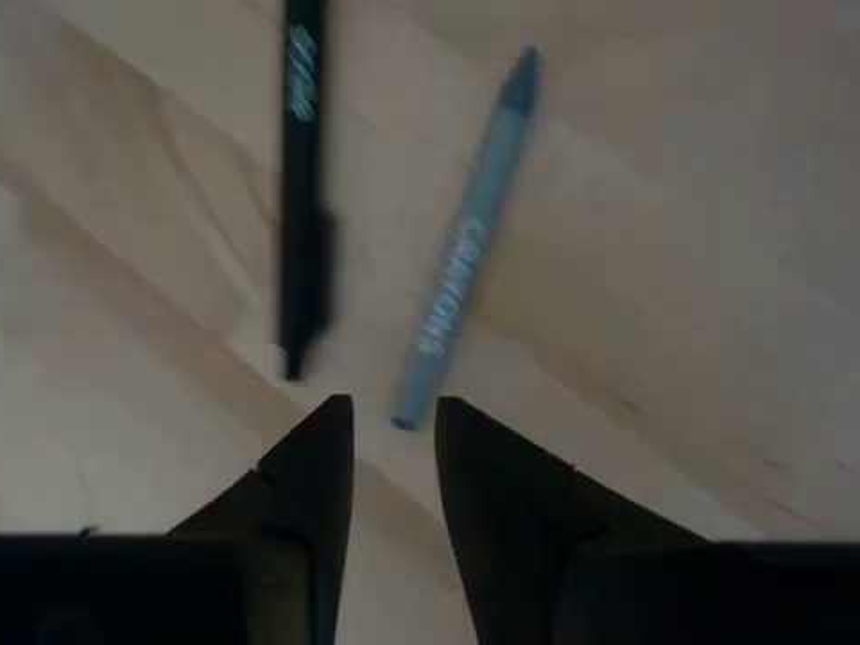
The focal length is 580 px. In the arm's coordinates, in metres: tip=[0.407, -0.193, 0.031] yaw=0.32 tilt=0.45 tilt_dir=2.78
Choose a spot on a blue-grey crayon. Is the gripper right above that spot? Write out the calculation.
Blue-grey crayon: at (500, 151)
Going straight down, the gripper lands at: (446, 392)
Gap right in the image ≈ 0.014 m
Gap up in the image ≈ 0.058 m
Image right, in the arm's axes = (cos(yaw), sin(yaw)) = (cos(0.32), sin(0.32)) = (0.949, 0.315)
Image up, in the arm's axes = (-sin(yaw), cos(yaw)) = (-0.315, 0.949)
Move = gap right * image right + gap up * image up = 0.014 * (0.949, 0.315) + 0.058 * (-0.315, 0.949) = (-0.005, 0.059) m
Target = tip + move = (0.407, -0.193) + (-0.005, 0.059) = (0.402, -0.134) m
Length of the move = sqrt((-0.005)^2 + 0.059^2) = 0.059 m
Lined up (within 0.02 m)? 0.059 >= 0.02, so no
